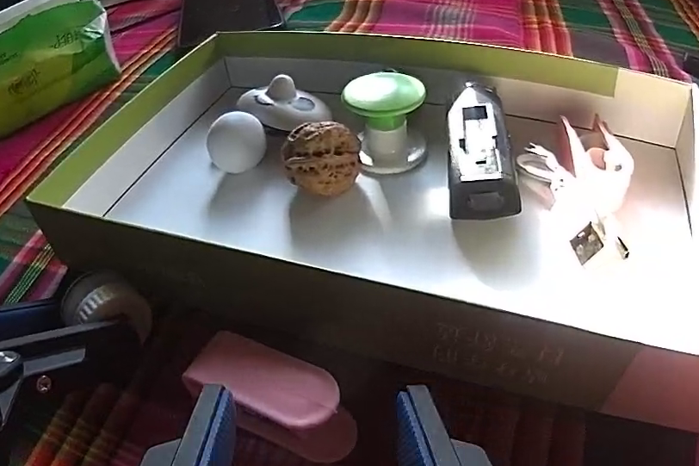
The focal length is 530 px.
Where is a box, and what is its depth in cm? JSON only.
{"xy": [459, 320], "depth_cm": 12.5}
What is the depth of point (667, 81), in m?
0.181
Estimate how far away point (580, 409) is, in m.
0.134
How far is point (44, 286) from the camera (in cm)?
20.2
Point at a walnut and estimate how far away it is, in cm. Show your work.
Pixel: (320, 153)
Edges: (282, 159), (359, 159)
Apparent size = 359 - 282 = 77 px
Physical size ≈ 2.9 cm
Depth = focal length · physical size / apparent size = 530 · 2.9 / 77 = 20.0 cm
